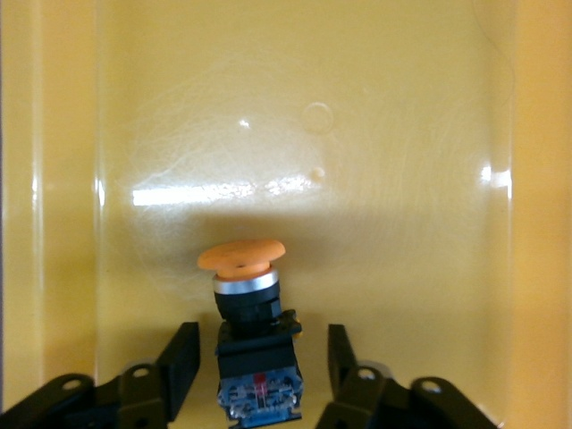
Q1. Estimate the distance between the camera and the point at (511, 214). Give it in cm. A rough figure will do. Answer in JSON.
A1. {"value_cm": 19}

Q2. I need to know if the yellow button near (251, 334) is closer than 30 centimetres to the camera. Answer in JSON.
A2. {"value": true}

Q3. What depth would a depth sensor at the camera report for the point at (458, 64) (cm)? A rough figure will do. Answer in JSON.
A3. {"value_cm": 19}

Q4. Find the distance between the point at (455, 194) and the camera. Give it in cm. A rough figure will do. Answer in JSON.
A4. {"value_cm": 19}

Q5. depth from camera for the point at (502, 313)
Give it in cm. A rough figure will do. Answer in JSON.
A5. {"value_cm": 19}

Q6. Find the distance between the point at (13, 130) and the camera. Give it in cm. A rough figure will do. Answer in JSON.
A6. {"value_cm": 14}

